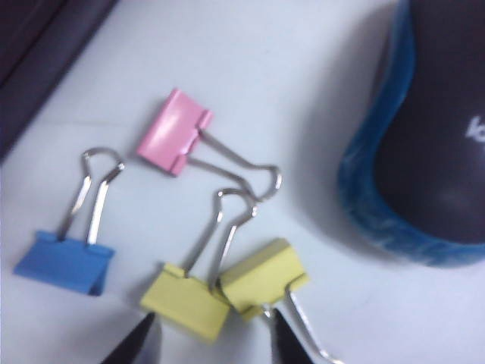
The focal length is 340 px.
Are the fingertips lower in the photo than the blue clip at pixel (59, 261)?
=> Yes.
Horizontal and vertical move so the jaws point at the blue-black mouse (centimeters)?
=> Approximately 5.2 centimeters right and 3.7 centimeters up.
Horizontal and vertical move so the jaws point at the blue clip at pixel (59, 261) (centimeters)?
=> Approximately 5.2 centimeters left and 0.4 centimeters up.
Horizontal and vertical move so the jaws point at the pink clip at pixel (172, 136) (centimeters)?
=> Approximately 1.7 centimeters left and 3.7 centimeters up.
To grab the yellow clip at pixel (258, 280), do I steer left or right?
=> Pretty sure it's right.
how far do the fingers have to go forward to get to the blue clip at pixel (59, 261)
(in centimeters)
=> The blue clip at pixel (59, 261): 2.0 centimeters.
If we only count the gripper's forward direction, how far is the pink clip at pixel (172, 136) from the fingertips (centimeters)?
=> 4.4 centimeters ahead.
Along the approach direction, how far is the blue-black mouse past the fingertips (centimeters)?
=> The blue-black mouse is 1.7 centimeters ahead.
